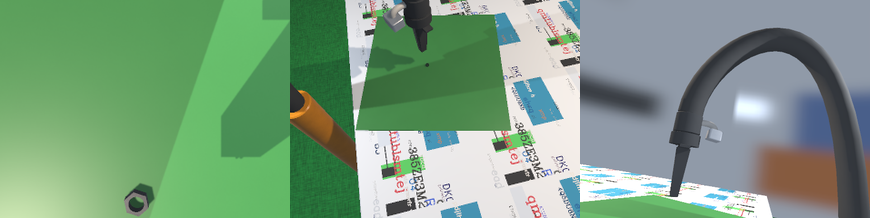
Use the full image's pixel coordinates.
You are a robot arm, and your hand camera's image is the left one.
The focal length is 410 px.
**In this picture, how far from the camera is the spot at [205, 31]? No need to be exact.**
7 inches

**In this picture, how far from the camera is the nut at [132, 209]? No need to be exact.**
7 inches

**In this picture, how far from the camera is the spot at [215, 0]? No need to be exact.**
7 inches

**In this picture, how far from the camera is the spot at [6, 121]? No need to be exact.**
7 inches

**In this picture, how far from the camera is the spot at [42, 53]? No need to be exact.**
7 inches

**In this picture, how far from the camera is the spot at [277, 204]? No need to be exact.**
7 inches

